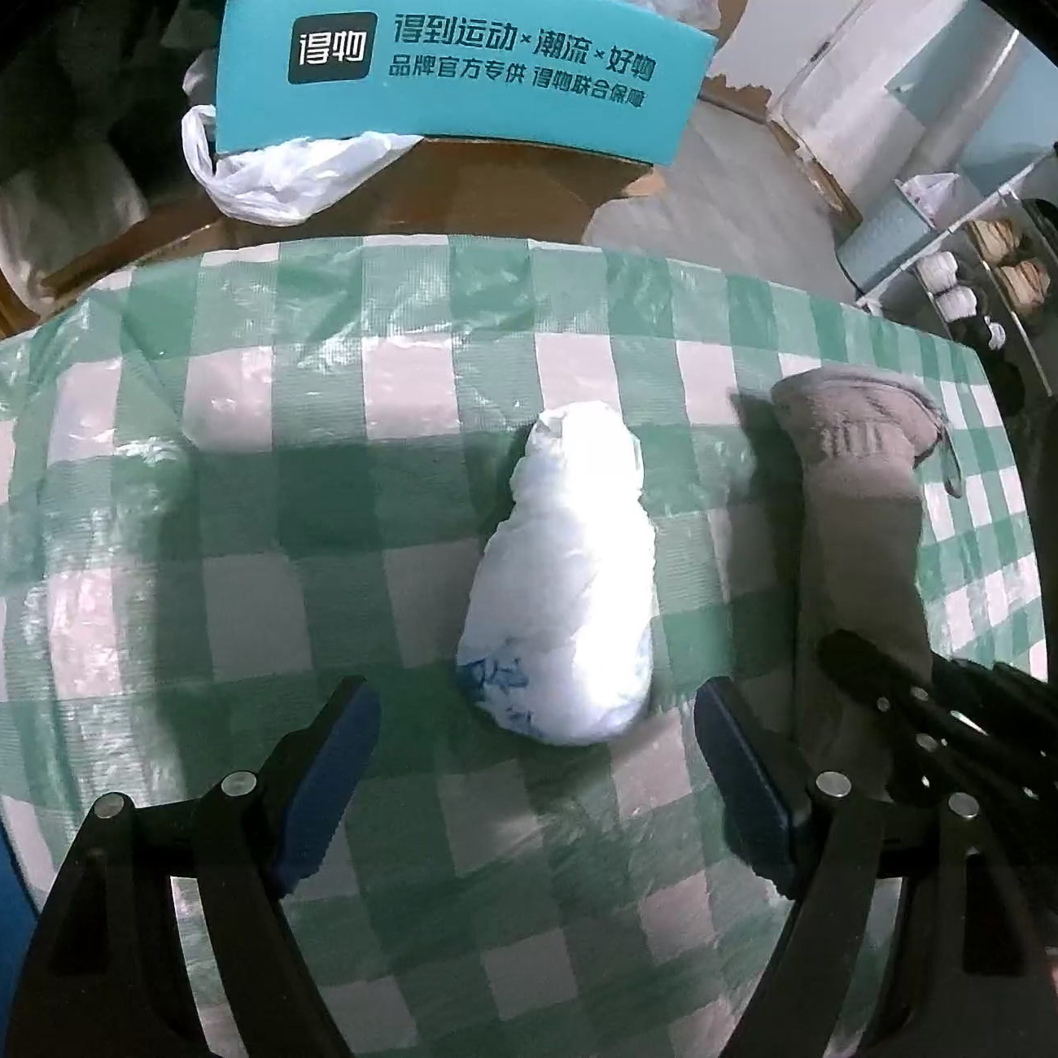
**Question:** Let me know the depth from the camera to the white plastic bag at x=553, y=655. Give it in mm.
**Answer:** 118 mm

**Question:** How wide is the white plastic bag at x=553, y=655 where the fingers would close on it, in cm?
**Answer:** 5 cm

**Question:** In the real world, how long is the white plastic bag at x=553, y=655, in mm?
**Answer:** 91 mm

